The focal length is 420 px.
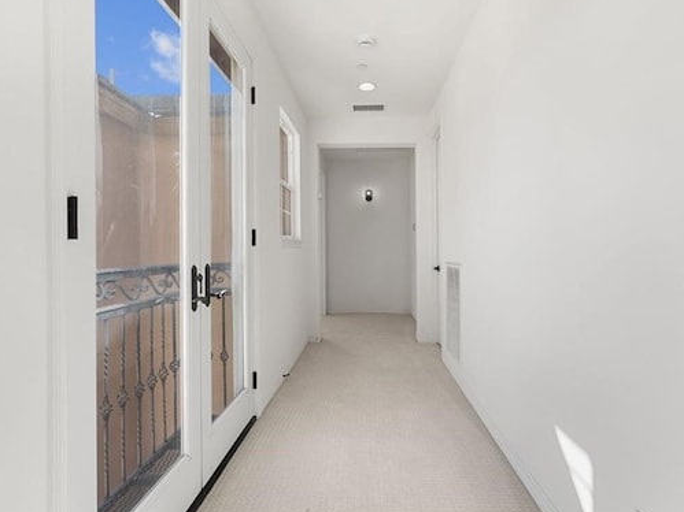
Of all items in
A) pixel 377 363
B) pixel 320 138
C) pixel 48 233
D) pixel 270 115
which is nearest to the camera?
pixel 48 233

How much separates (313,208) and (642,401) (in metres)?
3.90

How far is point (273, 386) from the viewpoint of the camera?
302 cm

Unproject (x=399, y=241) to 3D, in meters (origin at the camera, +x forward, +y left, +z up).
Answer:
(6.82, -0.96, 0.24)

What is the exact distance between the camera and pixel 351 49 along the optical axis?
3098 millimetres

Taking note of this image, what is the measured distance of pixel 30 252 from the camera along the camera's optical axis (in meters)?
0.90

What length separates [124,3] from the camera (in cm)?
135

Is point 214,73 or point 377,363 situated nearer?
point 214,73

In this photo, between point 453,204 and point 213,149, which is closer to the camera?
point 213,149

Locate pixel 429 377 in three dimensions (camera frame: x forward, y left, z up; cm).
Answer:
(341, -73, -100)

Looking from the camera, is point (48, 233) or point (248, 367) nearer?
point (48, 233)

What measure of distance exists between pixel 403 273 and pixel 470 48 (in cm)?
443

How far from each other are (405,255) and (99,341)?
5.83m

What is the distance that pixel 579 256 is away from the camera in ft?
4.40

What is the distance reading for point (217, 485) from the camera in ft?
6.20

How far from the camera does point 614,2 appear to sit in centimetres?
113

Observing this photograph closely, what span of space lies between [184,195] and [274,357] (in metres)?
1.71

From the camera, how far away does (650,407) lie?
1009 mm

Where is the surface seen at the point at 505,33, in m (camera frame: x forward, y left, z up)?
(2.07, -0.83, 1.14)

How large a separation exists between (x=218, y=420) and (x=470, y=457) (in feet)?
4.14

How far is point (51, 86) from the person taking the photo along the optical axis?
96cm

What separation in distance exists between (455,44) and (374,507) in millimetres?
2948

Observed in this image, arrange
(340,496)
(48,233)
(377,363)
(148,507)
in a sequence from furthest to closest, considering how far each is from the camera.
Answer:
1. (377,363)
2. (340,496)
3. (148,507)
4. (48,233)
